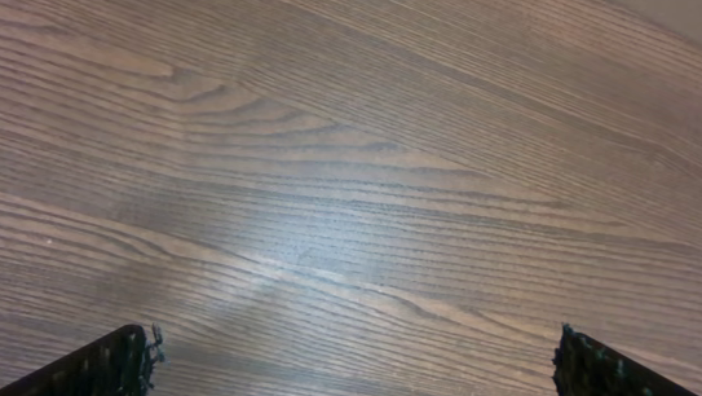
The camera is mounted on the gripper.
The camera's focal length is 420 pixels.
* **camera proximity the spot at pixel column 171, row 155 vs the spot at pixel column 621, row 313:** spot at pixel column 171, row 155
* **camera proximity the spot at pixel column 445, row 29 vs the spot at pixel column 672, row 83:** spot at pixel column 445, row 29
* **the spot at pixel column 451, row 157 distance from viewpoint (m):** 0.377
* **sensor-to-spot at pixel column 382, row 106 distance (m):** 0.367
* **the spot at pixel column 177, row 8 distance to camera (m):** 0.332
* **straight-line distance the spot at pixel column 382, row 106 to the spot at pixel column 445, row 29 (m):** 0.110
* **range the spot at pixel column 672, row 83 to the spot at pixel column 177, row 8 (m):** 0.534
